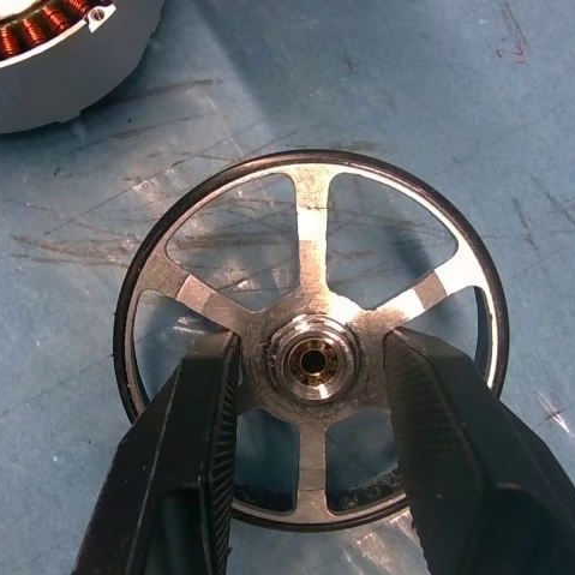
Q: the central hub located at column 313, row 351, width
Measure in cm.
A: About 1.8 centimeters.
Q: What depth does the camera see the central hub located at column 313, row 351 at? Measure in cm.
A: About 9.6 centimeters.
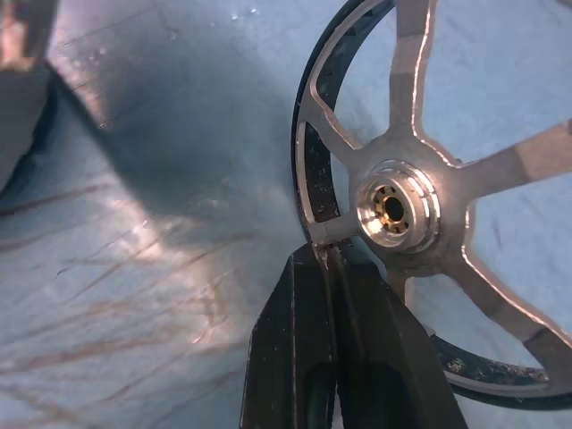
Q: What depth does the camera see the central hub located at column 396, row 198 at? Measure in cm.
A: About 7.4 centimeters.
